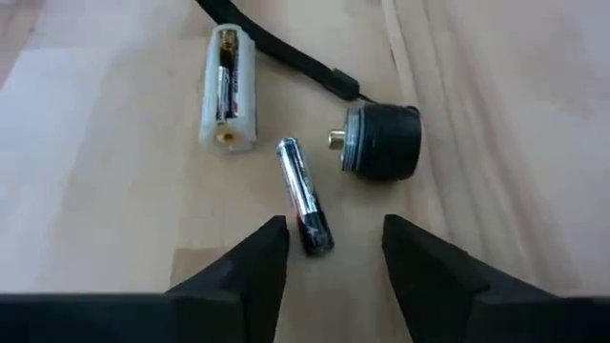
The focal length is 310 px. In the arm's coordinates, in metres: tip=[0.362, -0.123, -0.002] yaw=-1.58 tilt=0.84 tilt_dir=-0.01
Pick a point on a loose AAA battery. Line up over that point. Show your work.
Loose AAA battery: pixel (304, 194)
Spot straight below the gripper: (336, 229)
Gap right in the image ≈ -0.011 m
Gap up in the image ≈ 0.009 m
Image right, in the arm's axes = (cos(yaw), sin(yaw)) = (cos(-1.58), sin(-1.58)) = (-0.009, -1.000)
Image up, in the arm's axes = (-sin(yaw), cos(yaw)) = (1.000, -0.009)
Move = gap right · image right + gap up · image up = -0.011 · (-0.009, -1.000) + 0.009 · (1.000, -0.009) = (0.009, 0.011) m
Goal = tip + move = (0.362, -0.123) + (0.009, 0.011) = (0.371, -0.112) m
Length of the move = √(0.009² + 0.011²) = 0.014 m
Lined up before moving (within 0.02 m)? 0.014 < 0.02, so yes
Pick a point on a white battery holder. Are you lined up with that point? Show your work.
White battery holder: pixel (229, 90)
Spot straight below the gripper: (336, 229)
Gap right in the image ≈ -0.039 m
Gap up in the image ≈ 0.049 m
Image right, in the arm's axes = (cos(yaw), sin(yaw)) = (cos(-1.58), sin(-1.58)) = (-0.009, -1.000)
Image up, in the arm's axes = (-sin(yaw), cos(yaw)) = (1.000, -0.009)
Move = gap right · image right + gap up · image up = -0.039 · (-0.009, -1.000) + 0.049 · (1.000, -0.009) = (0.049, 0.039) m
Goal = tip + move = (0.362, -0.123) + (0.049, 0.039) = (0.411, -0.084) m
Length of the move = √(0.049² + 0.039²) = 0.063 m
Lined up (within 0.02 m)? 0.063 ≥ 0.02, so no
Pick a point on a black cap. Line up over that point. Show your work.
Black cap: pixel (382, 141)
Spot straight below the gripper: (336, 229)
Gap right in the image ≈ 0.014 m
Gap up in the image ≈ 0.019 m
Image right, in the arm's axes = (cos(yaw), sin(yaw)) = (cos(-1.58), sin(-1.58)) = (-0.009, -1.000)
Image up, in the arm's axes = (-sin(yaw), cos(yaw)) = (1.000, -0.009)
Move = gap right · image right + gap up · image up = 0.014 · (-0.009, -1.000) + 0.019 · (1.000, -0.009) = (0.019, -0.014) m
Goal = tip + move = (0.362, -0.123) + (0.019, -0.014) = (0.381, -0.137) m
Length of the move = √(0.019² + (-0.014)²) = 0.024 m
Lined up before moving (within 0.02 m)? 0.024 ≥ 0.02, so no
